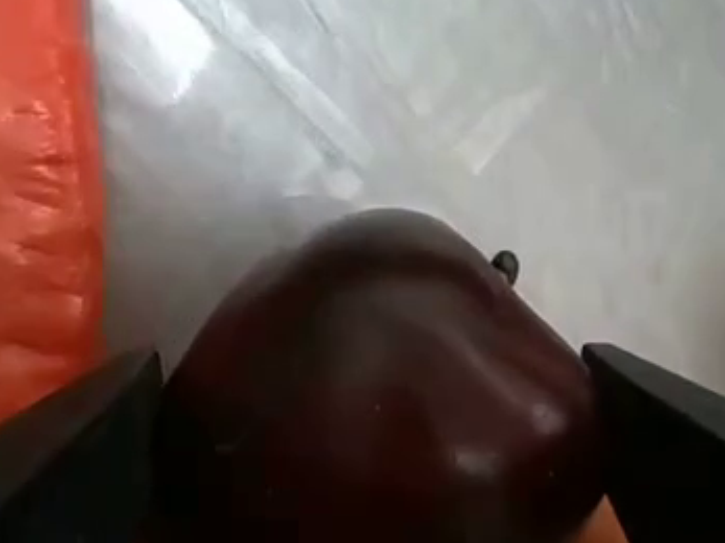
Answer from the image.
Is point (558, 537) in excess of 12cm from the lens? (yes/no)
no
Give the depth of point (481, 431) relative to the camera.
8.3cm
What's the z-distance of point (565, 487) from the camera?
8.8cm
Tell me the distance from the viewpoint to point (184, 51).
12.6cm
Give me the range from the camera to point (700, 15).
15.5cm
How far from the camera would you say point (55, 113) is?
9.7cm
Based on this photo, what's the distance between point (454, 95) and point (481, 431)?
8.1cm
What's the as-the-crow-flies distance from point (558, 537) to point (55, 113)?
9.2cm
